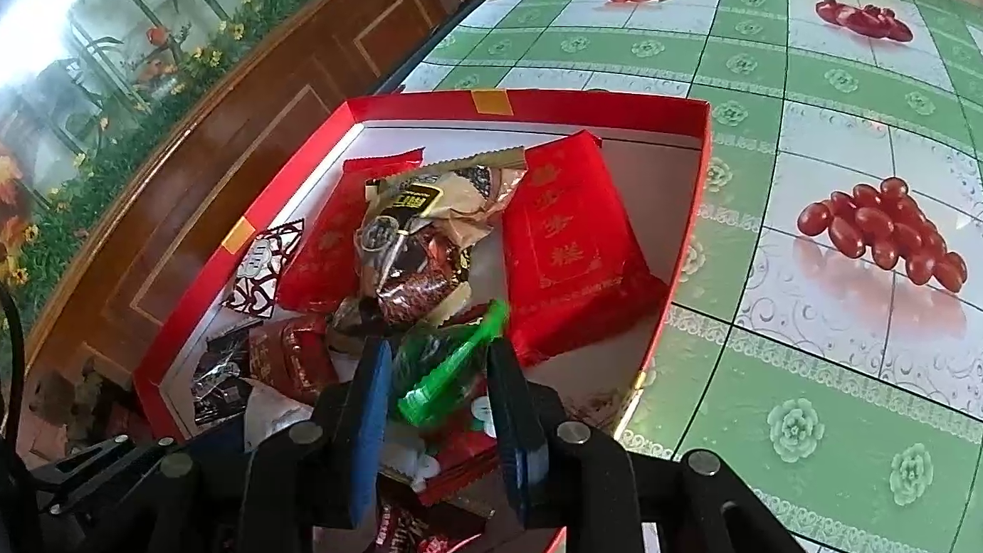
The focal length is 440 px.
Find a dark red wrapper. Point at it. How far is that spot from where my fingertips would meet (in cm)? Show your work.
Where the fingertips would meet: pixel (439, 357), depth ≈ 12.9 cm
Dark red wrapper: pixel (581, 282), depth ≈ 15.4 cm
Forward = object depth - fingertip depth = 15.4 - 12.9 = 2.5 cm
Right of the fingertips ≈ 5.2 cm
Down from the fingertips ≈ -2.0 cm
Total distance = sqrt(forward^2 + right^2 + down^2) = sqrt(2.5^2 + 5.2^2 + (-2.0)^2) = 6.1 cm
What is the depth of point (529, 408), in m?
0.082
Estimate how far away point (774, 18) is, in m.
0.215
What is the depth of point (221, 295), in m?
0.277
